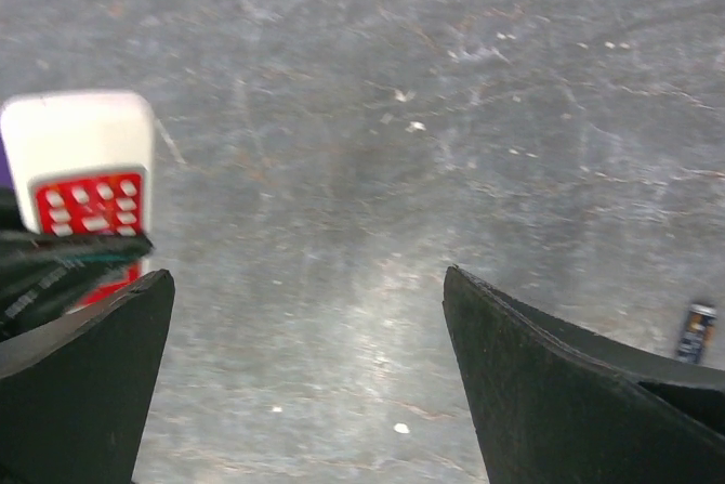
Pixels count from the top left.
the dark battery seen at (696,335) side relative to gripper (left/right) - right
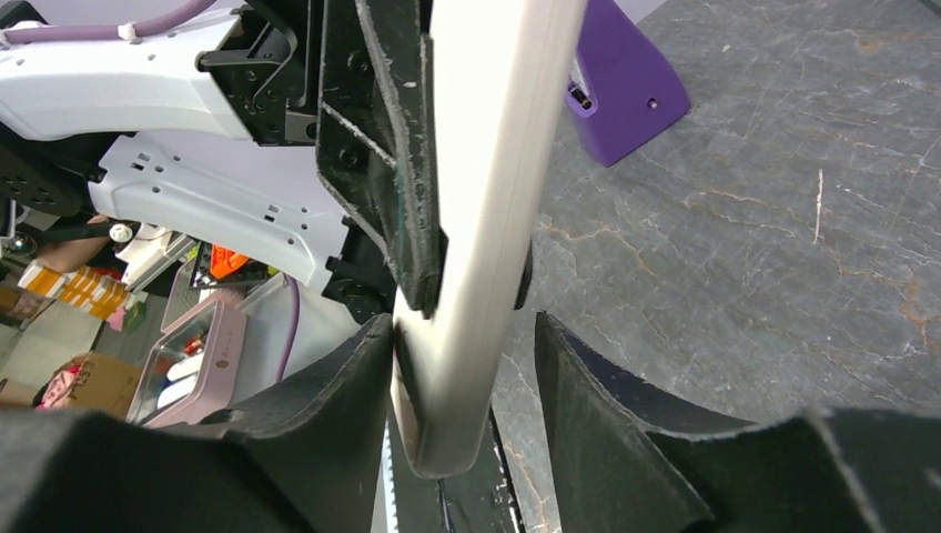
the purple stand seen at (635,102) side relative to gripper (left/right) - right
